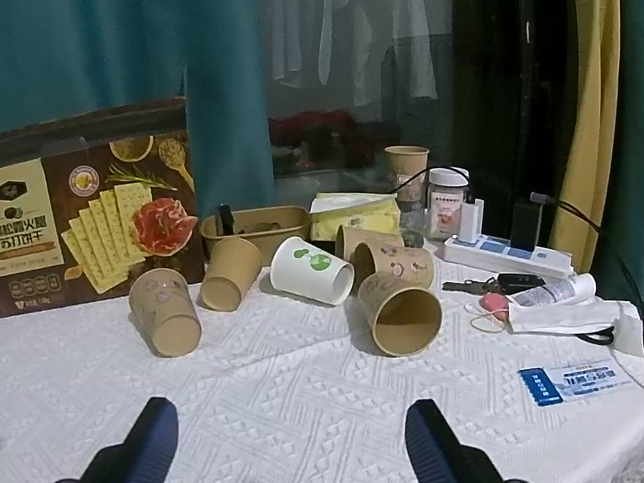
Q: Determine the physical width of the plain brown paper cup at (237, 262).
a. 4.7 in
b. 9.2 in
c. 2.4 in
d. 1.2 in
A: c
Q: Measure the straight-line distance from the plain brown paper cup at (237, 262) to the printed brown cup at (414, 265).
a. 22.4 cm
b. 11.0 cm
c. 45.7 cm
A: a
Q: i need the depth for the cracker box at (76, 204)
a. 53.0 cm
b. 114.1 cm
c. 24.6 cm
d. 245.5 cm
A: a
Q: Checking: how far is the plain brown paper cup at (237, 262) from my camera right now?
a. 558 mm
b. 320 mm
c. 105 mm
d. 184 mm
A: a
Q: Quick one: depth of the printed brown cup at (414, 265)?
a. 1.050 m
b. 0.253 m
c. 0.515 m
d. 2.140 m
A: c
